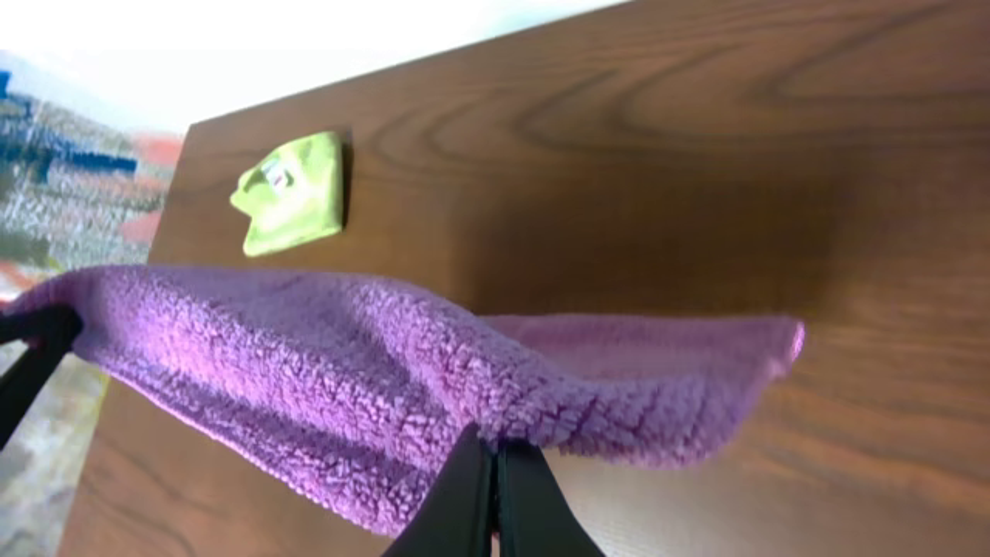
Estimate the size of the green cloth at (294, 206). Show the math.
Real span ≈ 11.7 cm
Endpoints: (278, 147), (304, 241)
Span in the image = √((304 - 278)² + (241 - 147)²) = 98 px
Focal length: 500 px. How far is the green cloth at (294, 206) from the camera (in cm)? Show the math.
Distance = focal length · real span / span in the image = 500 · 11.7 / 98 = 59.7 cm
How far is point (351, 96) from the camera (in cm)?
62.5
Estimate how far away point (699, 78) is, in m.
0.37
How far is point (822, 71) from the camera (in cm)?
32.5
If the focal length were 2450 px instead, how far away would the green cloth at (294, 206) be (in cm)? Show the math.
Distance = focal length · real span / span in the image = 2450 · 11.7 / 98 = 292.5 cm
